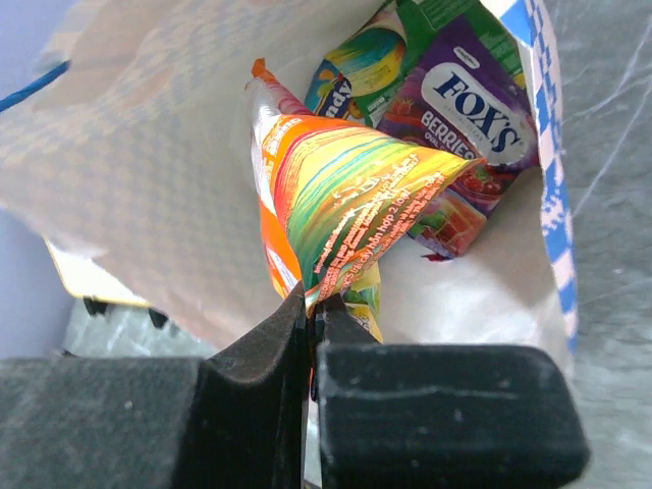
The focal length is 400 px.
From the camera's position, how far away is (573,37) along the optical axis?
35.8cm

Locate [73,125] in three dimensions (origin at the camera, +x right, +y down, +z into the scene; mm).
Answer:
(-157, -70, 240)

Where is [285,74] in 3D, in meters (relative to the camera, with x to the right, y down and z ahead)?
(-0.047, -0.162, 0.388)

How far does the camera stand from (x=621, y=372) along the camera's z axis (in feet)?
0.957

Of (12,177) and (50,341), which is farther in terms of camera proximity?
(50,341)

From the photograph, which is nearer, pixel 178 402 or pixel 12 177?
pixel 178 402

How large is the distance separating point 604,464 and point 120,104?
41.7cm

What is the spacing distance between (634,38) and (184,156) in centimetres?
39.5

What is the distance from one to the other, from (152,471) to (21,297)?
2.478 ft

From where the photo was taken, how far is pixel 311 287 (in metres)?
0.116

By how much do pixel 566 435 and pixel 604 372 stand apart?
0.335 metres

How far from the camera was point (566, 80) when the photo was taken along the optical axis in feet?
1.159

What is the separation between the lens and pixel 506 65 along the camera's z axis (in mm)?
298

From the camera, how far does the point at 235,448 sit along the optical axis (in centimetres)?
4.4

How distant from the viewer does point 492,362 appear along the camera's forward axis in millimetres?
33

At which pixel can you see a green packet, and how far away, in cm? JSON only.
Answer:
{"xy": [357, 66], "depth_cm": 33.3}

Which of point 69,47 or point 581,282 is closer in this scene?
point 69,47

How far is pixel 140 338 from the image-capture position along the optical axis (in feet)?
1.809
